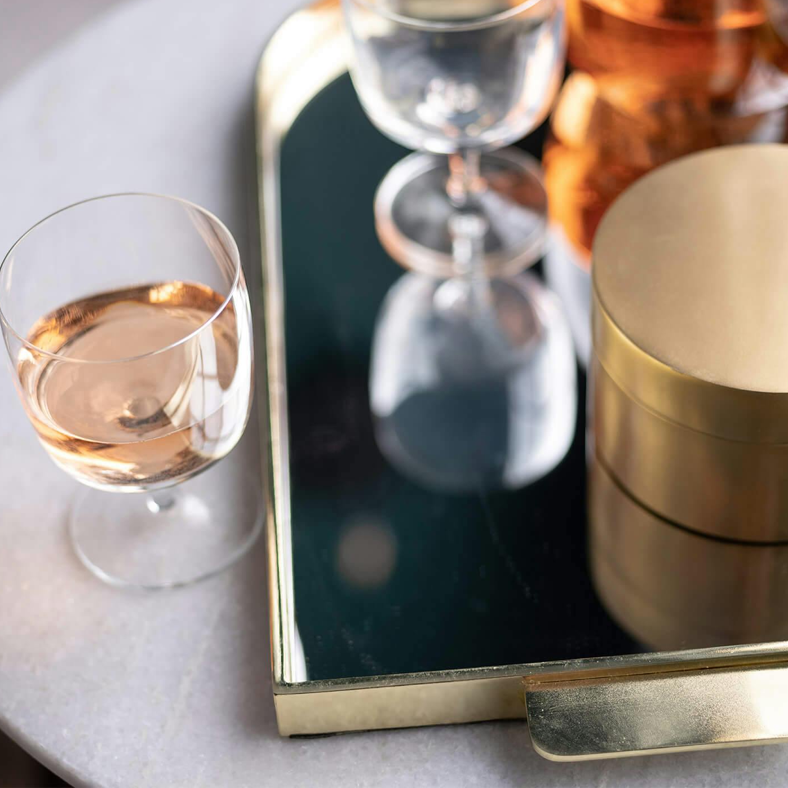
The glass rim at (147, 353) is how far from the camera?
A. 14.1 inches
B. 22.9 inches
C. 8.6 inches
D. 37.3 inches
B. 22.9 inches
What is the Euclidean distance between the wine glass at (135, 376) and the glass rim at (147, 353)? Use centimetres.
0.8 centimetres
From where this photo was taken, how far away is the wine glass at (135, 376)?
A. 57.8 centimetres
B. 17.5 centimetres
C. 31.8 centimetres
A. 57.8 centimetres
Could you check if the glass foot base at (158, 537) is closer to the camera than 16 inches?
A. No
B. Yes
A. No
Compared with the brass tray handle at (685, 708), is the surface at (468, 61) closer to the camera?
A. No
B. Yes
A. No
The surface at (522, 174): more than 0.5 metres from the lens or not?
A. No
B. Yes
B. Yes
